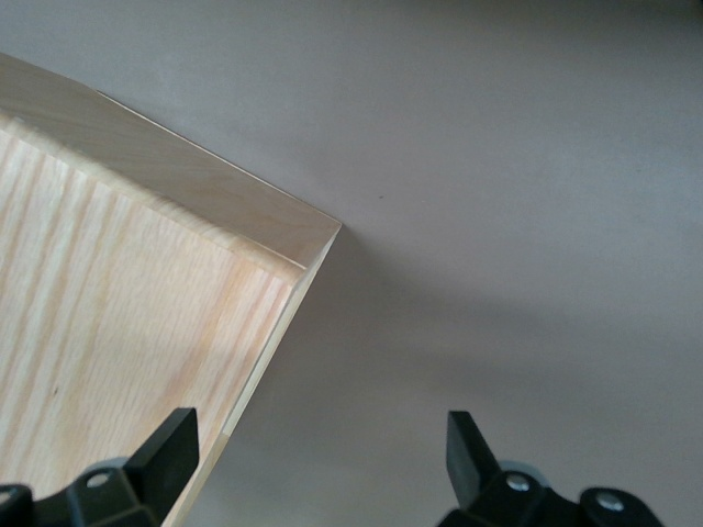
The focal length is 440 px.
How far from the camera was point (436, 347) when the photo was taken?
0.503 m

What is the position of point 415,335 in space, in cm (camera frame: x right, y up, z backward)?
(6.6, -8.7, -50.2)

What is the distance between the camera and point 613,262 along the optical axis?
0.467 metres

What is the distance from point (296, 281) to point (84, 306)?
0.373ft

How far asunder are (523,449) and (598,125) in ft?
1.251

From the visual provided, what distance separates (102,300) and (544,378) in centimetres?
46.2

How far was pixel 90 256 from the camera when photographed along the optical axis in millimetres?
210

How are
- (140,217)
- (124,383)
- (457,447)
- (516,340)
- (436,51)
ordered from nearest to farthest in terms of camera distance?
(457,447), (140,217), (124,383), (436,51), (516,340)

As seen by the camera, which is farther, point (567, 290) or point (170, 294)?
point (567, 290)

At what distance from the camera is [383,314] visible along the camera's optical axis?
499mm

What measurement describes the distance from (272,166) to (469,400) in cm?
35.2

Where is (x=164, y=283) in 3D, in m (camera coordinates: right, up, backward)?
(-0.092, -0.011, -0.208)

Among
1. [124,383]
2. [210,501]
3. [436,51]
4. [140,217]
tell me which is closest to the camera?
[140,217]

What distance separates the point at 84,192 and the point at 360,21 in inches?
12.97

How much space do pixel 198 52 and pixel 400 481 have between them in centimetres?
54.9

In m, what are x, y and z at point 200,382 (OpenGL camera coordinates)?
(-0.081, -0.063, -0.225)

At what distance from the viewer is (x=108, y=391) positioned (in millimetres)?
239

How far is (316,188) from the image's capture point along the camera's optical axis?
1.524ft

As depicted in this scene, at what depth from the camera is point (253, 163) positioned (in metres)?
0.460

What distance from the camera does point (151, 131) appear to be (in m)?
0.430

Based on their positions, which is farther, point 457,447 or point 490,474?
point 457,447

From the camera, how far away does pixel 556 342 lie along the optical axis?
0.492m

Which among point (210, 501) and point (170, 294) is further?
point (210, 501)
